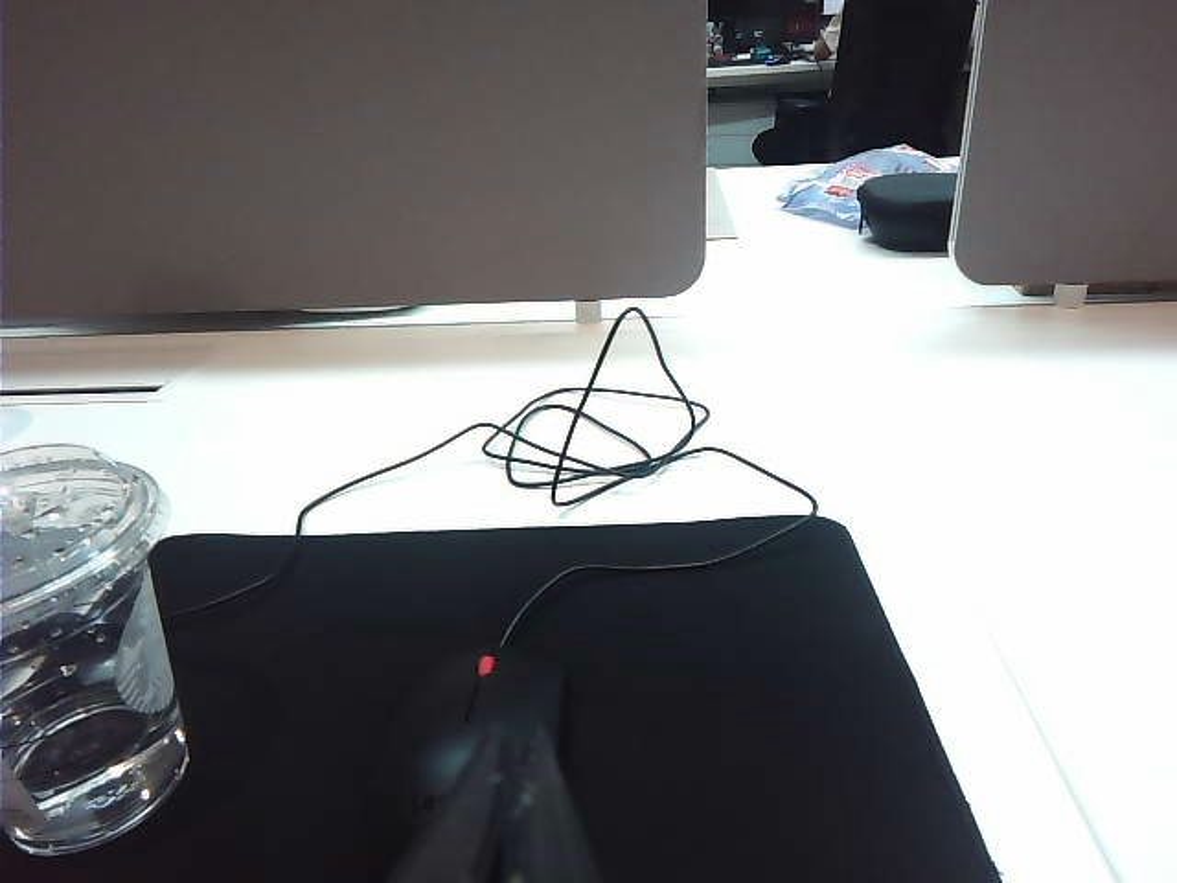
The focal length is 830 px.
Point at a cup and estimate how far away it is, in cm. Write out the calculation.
Pixel: (92, 727)
Endpoints: (93, 451), (93, 845)
Apparent size = 845 - 451 = 394 px
Physical size ~ 12.9 cm
Distance from the camera = focal length * physical size / apparent size = 830 * 12.9 / 394 = 27.2 cm
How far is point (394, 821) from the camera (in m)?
0.258
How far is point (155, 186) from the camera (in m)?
0.690
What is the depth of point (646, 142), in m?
0.649
